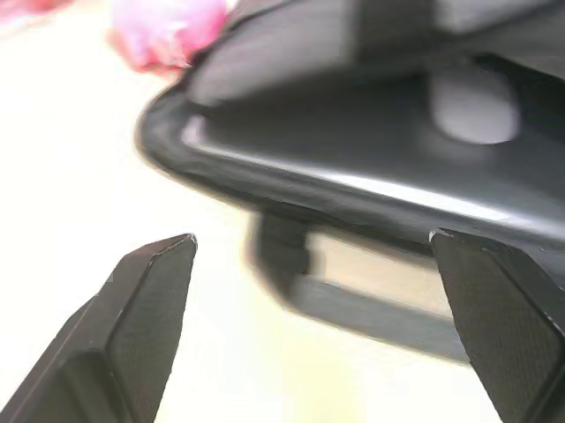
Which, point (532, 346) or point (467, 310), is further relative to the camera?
point (467, 310)

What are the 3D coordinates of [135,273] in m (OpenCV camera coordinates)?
(-0.030, 0.013, 0.070)

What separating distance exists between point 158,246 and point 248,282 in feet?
0.32

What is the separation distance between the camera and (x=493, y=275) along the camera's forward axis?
71 millimetres

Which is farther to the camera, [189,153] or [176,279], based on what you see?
[189,153]

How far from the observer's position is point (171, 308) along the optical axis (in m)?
0.08

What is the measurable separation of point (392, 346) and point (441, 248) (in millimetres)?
83

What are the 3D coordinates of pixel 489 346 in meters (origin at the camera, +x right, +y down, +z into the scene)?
(0.044, 0.029, 0.073)

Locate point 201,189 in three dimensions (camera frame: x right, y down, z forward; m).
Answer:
(-0.050, -0.013, 0.214)

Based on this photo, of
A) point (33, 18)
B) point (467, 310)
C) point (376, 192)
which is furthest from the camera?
point (33, 18)

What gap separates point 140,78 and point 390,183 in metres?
0.24

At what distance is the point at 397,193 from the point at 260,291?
0.273 feet

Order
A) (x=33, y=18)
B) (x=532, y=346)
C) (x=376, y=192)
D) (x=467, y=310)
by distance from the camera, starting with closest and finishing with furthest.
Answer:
1. (x=532, y=346)
2. (x=467, y=310)
3. (x=376, y=192)
4. (x=33, y=18)

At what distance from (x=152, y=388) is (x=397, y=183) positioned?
0.470 feet

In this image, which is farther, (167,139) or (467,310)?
(167,139)

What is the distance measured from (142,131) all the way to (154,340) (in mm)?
180

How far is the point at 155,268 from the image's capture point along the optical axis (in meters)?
0.07

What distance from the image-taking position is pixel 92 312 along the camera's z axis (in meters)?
0.06

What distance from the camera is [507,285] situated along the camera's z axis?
0.07 metres

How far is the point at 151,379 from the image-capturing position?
0.07m

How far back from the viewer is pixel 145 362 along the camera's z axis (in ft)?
0.22

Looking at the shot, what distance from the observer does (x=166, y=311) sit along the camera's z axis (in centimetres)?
7.8

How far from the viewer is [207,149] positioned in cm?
19.7
